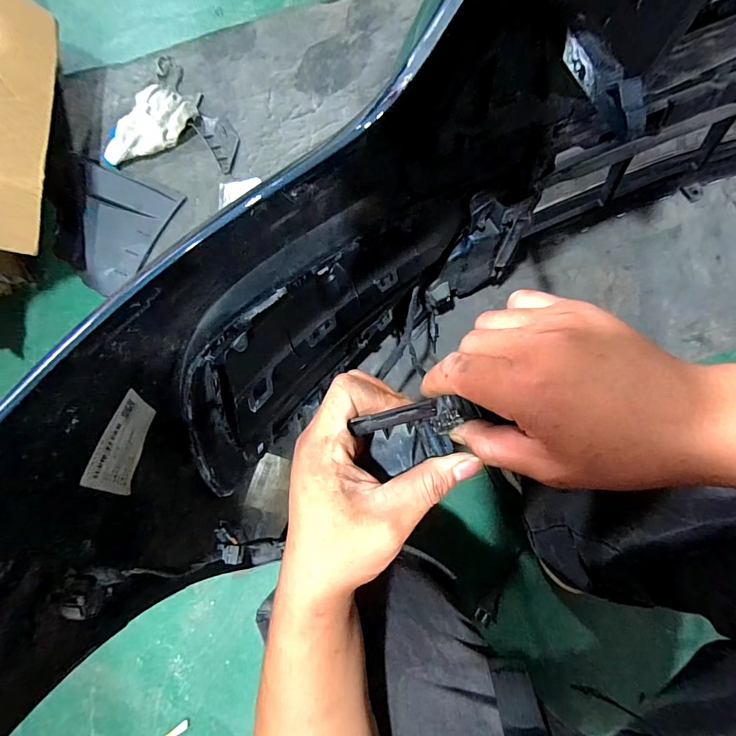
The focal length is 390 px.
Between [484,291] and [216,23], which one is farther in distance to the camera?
[216,23]

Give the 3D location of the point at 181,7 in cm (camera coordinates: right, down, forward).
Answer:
(-36.2, -70.1, 76.8)

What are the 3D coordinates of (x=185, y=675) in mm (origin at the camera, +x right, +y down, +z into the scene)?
(-285, 480, 618)

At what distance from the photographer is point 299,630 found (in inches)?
9.24

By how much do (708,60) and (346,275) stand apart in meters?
0.367

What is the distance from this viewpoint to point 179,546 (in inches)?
17.25

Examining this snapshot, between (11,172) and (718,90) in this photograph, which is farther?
(11,172)

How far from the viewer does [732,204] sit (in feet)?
2.269

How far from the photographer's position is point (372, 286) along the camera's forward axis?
456 mm

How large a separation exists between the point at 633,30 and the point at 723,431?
0.307 m

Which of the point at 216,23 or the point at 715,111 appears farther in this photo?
the point at 216,23

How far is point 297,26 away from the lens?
2.437 ft

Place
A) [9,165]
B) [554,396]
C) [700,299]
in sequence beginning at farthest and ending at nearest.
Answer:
[700,299]
[9,165]
[554,396]

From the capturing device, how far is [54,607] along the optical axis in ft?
0.916

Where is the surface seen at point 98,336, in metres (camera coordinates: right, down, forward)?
(-0.156, -0.018, 0.228)

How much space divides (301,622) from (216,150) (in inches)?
29.48

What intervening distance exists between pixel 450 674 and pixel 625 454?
259mm

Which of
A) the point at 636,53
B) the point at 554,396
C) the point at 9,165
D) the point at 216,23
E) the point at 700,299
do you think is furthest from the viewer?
the point at 216,23

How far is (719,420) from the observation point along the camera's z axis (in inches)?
6.62

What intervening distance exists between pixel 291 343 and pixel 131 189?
1.656ft

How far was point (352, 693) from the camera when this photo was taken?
24.8cm

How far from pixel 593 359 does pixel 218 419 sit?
42.0 centimetres

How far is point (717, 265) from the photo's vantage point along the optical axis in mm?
682
